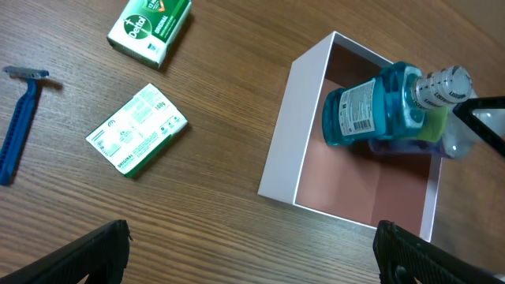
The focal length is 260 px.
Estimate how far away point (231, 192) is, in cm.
31.3
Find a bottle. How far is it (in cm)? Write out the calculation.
Position in the image: (375, 110)
Endpoints: (324, 110), (471, 90)
Span in pixels = sqrt((471 - 324)**2 + (110 - 90)**2) = 148 px
Physical span ~ 16.7 cm
Depth = focal length * physical span / span in pixels = 260 * 16.7 / 148 = 29.3 cm
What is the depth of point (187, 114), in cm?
30.3
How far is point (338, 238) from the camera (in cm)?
35.9
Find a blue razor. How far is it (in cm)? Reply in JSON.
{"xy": [32, 75], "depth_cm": 24.1}
